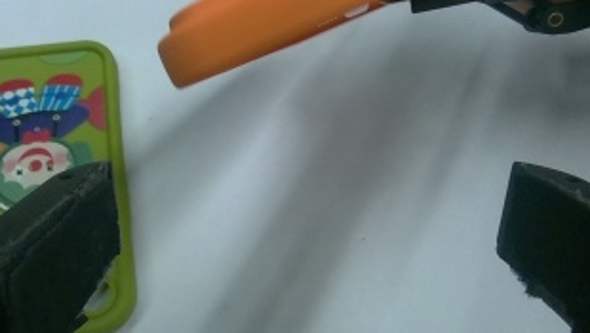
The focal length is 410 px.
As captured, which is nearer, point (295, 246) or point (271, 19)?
point (271, 19)

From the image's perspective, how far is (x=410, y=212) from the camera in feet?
0.709

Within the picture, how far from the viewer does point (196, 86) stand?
230 millimetres

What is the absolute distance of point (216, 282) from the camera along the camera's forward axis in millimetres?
183

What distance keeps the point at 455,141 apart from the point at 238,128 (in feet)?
0.410

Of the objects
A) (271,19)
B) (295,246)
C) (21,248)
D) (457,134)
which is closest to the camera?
(21,248)

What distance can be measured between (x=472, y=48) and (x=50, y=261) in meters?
0.287

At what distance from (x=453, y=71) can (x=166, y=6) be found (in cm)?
19.0

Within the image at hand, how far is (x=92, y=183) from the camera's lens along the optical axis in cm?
7.6

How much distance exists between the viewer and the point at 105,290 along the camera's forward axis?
16.4 centimetres

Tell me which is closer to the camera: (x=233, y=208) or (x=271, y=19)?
(x=271, y=19)

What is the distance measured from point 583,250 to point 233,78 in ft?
0.640

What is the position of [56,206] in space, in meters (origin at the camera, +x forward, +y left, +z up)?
(0.067, 0.040, -0.007)

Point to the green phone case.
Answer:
(35, 179)

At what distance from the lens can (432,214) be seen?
218mm

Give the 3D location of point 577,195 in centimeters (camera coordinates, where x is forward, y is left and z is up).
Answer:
(7.6, -5.0, -0.5)

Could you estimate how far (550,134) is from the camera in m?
0.258

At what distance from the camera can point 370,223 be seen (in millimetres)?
209
